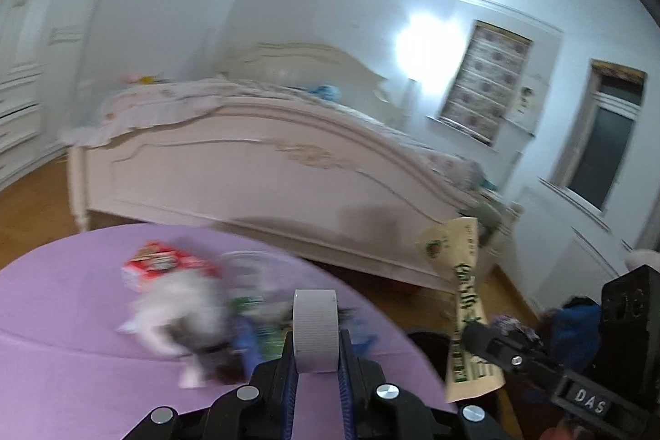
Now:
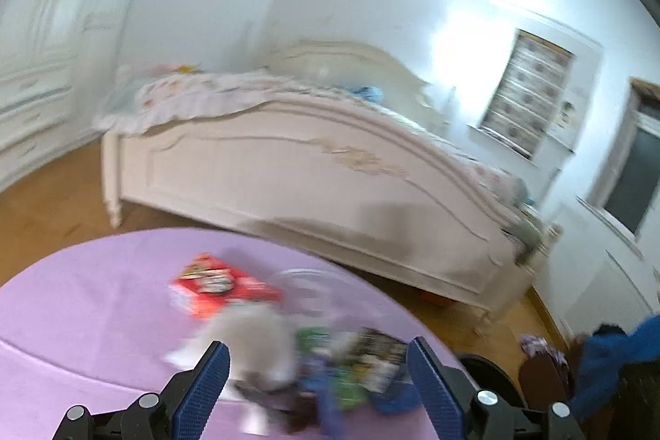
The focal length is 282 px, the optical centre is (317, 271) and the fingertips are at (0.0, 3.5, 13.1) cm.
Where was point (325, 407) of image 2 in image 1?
[251, 362]
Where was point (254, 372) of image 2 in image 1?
[187, 333]
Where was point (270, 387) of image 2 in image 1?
[203, 346]
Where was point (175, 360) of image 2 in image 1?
[129, 329]
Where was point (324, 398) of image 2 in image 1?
[251, 355]
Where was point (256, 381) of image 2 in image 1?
[189, 341]
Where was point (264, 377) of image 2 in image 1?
[196, 337]
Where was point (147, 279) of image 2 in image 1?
[107, 266]
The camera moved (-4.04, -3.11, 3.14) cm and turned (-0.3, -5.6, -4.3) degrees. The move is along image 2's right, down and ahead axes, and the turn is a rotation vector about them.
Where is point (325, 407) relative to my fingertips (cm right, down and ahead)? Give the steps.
Same point in image 1: (251, 362)
Lens distortion: too large to triangulate
Depth by eye ≈ 17.5 cm
Right of the camera ≈ 0.5 cm
Down from the camera ≈ 9.3 cm
Offset = (right, down, depth) - fingertips = (0.5, 9.3, 17.5) - (0.0, 3.5, 13.1) = (0.5, 5.8, 4.4) cm
Would the fingertips close on that exact spot? no
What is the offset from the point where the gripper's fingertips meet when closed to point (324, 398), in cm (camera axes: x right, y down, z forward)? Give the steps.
Same point in image 1: (251, 355)
Lens distortion: too large to triangulate
Depth by eye ≈ 17.7 cm
Right of the camera ≈ 0.4 cm
Down from the camera ≈ 8.7 cm
Offset = (right, down, depth) - fingertips = (0.4, 8.7, 17.7) - (0.0, 3.5, 13.1) = (0.4, 5.2, 4.6) cm
Would the fingertips close on that exact spot? no
